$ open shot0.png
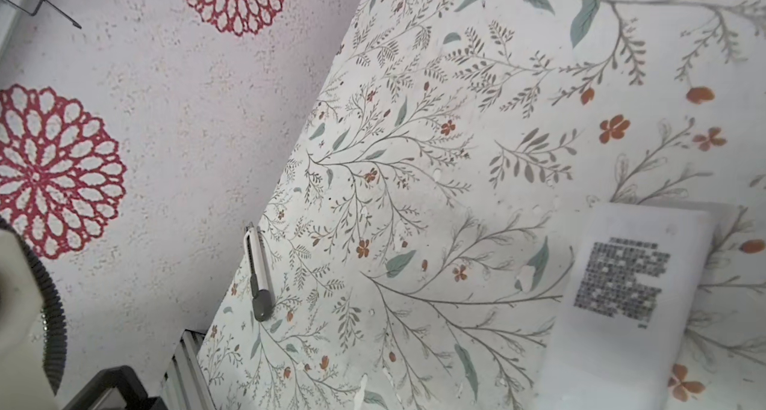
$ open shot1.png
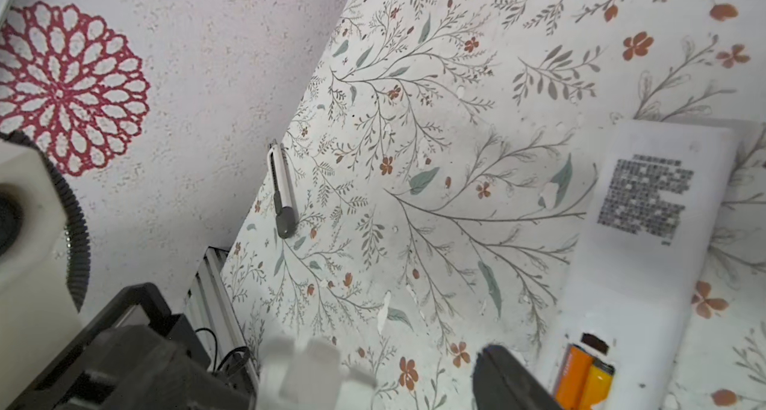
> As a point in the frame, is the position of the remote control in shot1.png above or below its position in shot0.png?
Above.
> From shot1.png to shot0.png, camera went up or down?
Up.
